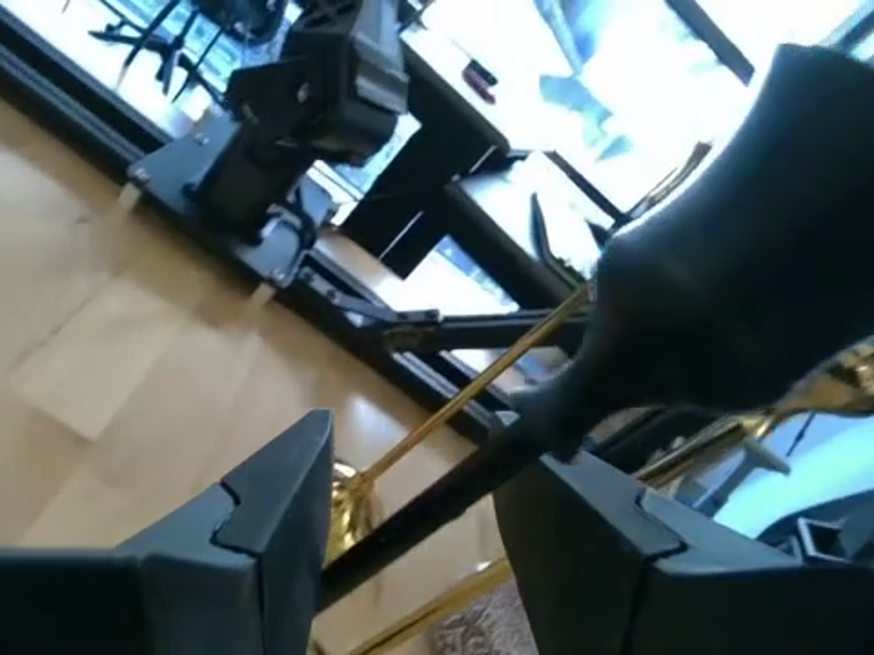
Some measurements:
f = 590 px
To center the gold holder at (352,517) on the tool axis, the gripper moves 1.2 cm to the left and 14.5 cm down.
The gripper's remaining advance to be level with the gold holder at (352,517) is 16.6 cm.
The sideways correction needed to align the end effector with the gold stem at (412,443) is 1.7 cm to the right.
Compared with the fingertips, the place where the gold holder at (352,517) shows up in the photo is lower.
